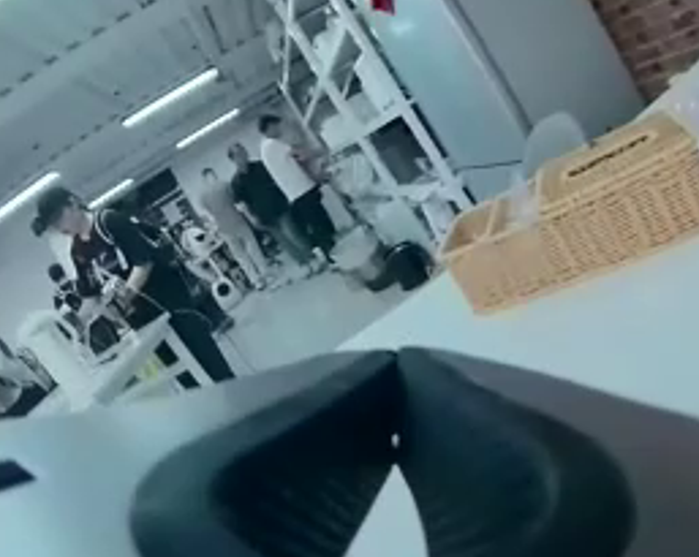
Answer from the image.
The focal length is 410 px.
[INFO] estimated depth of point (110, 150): 487.4 cm
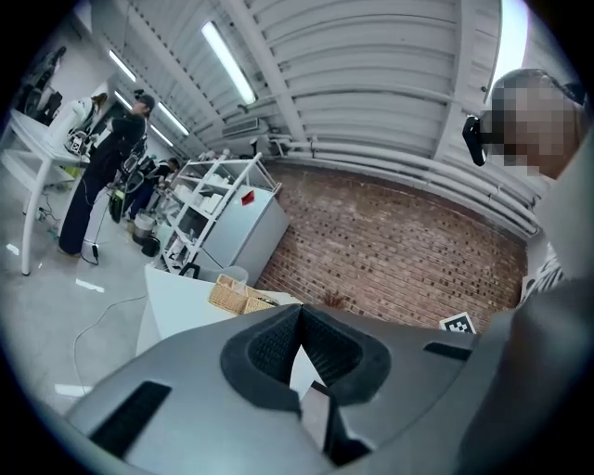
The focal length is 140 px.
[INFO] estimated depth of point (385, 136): 150.7 cm
